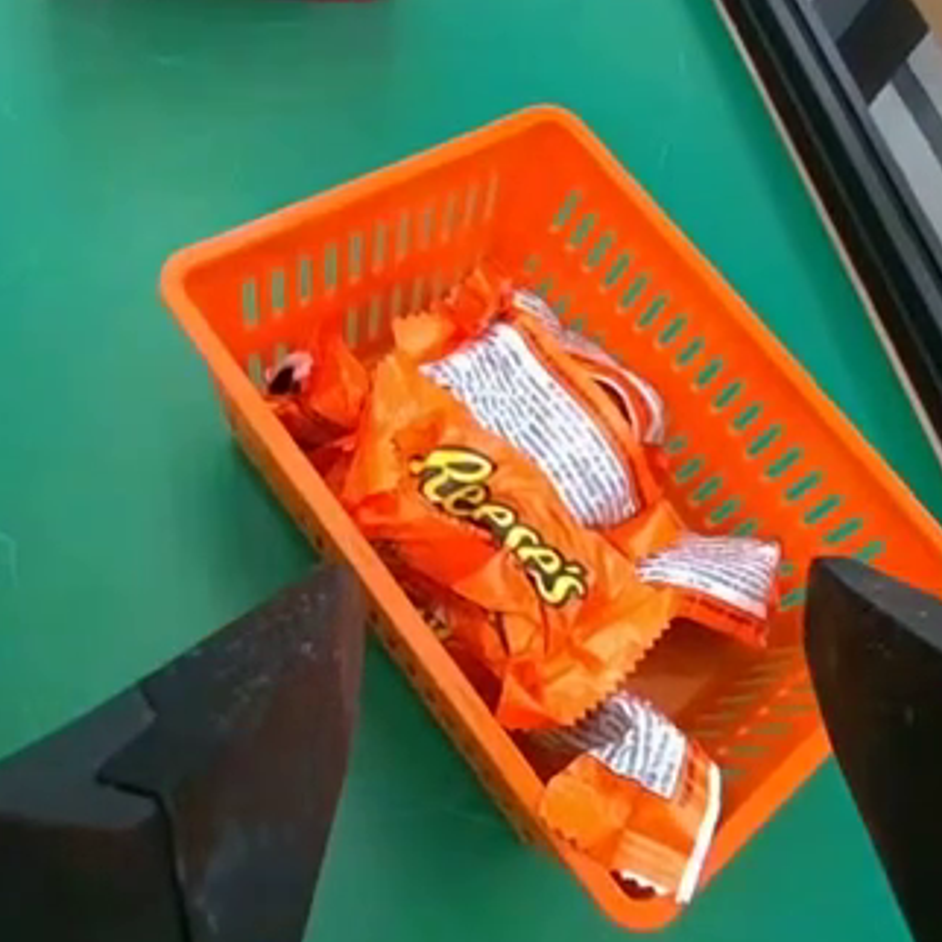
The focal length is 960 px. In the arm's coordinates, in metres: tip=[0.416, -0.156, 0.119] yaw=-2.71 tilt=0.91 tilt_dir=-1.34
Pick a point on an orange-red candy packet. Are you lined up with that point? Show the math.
Orange-red candy packet: at (460, 507)
Spot straight below the gripper: (394, 800)
Error right in the picture ≈ 0.001 m
Error up in the picture ≈ 0.047 m
Picture right, in the arm's axes = (cos(yaw), sin(yaw)) = (cos(-2.71), sin(-2.71)) = (-0.908, -0.418)
Picture up, in the arm's axes = (-sin(yaw), cos(yaw)) = (0.418, -0.908)
Move = error right · picture right + error up · picture up = 0.001 · (-0.908, -0.418) + 0.047 · (0.418, -0.908) = (0.019, -0.043) m
Goal = tip + move = (0.416, -0.156) + (0.019, -0.043) = (0.435, -0.199) m
Distance to move = √(0.019² + (-0.043)²) = 0.047 m
Lined up (within 0.02 m)? 0.047 ≥ 0.02, so no
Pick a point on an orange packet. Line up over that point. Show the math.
Orange packet: at (636, 794)
Spot straight below the gripper: (394, 800)
Error right in the picture ≈ 0.032 m
Error up in the picture ≈ -0.007 m
Picture right, in the arm's axes = (cos(yaw), sin(yaw)) = (cos(-2.71), sin(-2.71)) = (-0.908, -0.418)
Picture up, in the arm's axes = (-sin(yaw), cos(yaw)) = (0.418, -0.908)
Move = error right · picture right + error up · picture up = 0.032 · (-0.908, -0.418) + (-0.007) · (0.418, -0.908) = (-0.032, -0.007) m
Goal = tip + move = (0.416, -0.156) + (-0.032, -0.007) = (0.384, -0.163) m
Distance to move = √((-0.032)² + (-0.007)²) = 0.033 m
Lined up to begin with (within 0.02 m)? 0.033 ≥ 0.02, so no
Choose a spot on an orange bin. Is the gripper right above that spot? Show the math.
Orange bin: at (519, 194)
Spot straight below the gripper: (394, 800)
Error right in the picture ≈ 0.015 m
Error up in the picture ≈ 0.141 m
Picture right, in the arm's axes = (cos(yaw), sin(yaw)) = (cos(-2.71), sin(-2.71)) = (-0.908, -0.418)
Picture up, in the arm's axes = (-sin(yaw), cos(yaw)) = (0.418, -0.908)
Move = error right · picture right + error up · picture up = 0.015 · (-0.908, -0.418) + 0.141 · (0.418, -0.908) = (0.045, -0.134) m
Goal = tip + move = (0.416, -0.156) + (0.045, -0.134) = (0.461, -0.290) m
Distance to move = √(0.045² + (-0.134)²) = 0.141 m
Lined up (within 0.02 m)? 0.141 ≥ 0.02, so no
